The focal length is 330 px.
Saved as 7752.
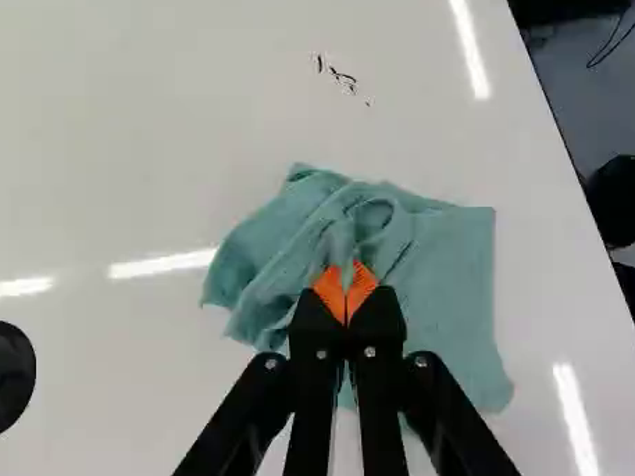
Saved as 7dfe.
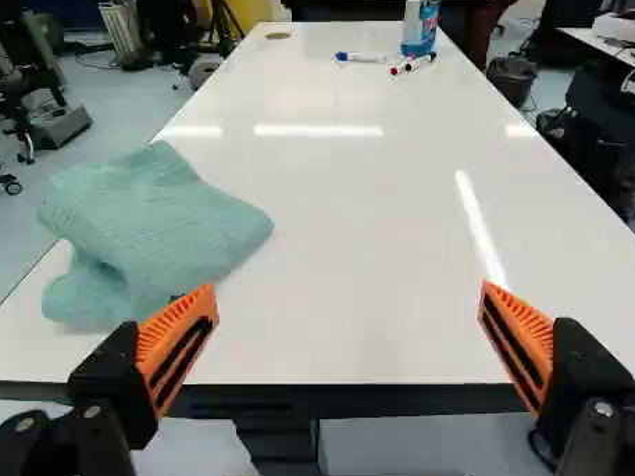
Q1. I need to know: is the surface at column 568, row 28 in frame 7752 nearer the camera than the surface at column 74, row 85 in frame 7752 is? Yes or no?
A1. No

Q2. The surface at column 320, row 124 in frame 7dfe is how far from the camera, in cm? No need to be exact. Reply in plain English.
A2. Relative to the camera, the surface at column 320, row 124 in frame 7dfe sits at a depth of 52 cm.

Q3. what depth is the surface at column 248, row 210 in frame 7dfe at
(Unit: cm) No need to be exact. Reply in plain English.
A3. The surface at column 248, row 210 in frame 7dfe sits 35 cm from the camera.

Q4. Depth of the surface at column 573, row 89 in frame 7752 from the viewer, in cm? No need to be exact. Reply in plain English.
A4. The camera sees the surface at column 573, row 89 in frame 7752 at a depth of 105 cm.

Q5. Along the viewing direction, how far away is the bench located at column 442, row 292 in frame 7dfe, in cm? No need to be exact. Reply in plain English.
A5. Measured from the camera, the bench located at column 442, row 292 in frame 7dfe is 27 cm away.

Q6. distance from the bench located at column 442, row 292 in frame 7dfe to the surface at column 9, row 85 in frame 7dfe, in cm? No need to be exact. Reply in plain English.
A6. The direct distance between the bench located at column 442, row 292 in frame 7dfe and the surface at column 9, row 85 in frame 7dfe works out to 257 cm.

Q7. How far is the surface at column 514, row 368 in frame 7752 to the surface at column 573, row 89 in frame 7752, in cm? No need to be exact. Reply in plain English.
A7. The vector from the surface at column 514, row 368 in frame 7752 to the surface at column 573, row 89 in frame 7752 has a length of 127 cm.

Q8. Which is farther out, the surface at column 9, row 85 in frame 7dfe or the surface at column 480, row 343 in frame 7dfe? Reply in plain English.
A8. Checking the surface at column 9, row 85 in frame 7dfe against the surface at column 480, row 343 in frame 7dfe, the farther from the camera turns out to be the surface at column 9, row 85 in frame 7dfe.

